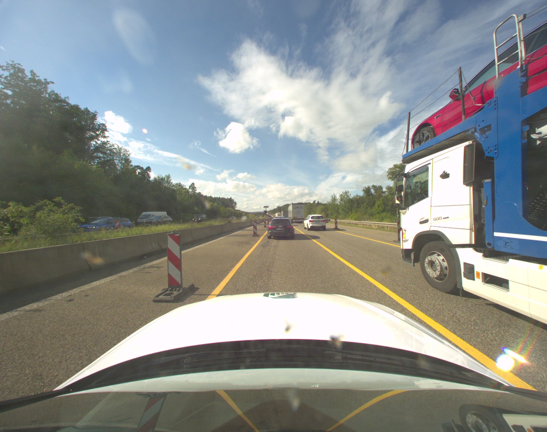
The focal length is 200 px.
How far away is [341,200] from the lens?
68.8 metres

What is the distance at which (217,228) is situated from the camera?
60.0ft

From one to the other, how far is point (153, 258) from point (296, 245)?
21.3 ft

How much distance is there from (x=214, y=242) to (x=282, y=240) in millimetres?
4182

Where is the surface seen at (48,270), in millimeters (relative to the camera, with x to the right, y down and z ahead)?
(-5568, 1352, 4981)

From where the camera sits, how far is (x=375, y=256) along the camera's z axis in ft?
24.4

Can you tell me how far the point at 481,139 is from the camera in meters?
3.10

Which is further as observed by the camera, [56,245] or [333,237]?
[333,237]

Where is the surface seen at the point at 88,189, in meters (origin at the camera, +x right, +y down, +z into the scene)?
(-28.48, -3.77, 30.80)

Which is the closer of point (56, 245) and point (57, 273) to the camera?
point (57, 273)

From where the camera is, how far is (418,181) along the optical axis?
4.66 metres

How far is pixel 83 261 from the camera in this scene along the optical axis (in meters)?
5.88

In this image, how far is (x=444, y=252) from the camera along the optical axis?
3.85 m

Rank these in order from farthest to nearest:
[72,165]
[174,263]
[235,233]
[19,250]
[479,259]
[72,165] → [235,233] → [19,250] → [174,263] → [479,259]

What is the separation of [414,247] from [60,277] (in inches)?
341

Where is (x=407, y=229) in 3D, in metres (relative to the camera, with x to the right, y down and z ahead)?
(3.20, 0.36, 5.03)

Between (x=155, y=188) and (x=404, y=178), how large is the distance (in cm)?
8753

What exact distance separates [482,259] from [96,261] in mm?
9166

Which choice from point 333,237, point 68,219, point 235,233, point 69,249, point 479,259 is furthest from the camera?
point 235,233

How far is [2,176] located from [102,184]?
9574 mm

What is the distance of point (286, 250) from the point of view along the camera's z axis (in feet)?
30.0

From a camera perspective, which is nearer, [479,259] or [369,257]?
[479,259]

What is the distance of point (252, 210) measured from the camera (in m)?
16.3
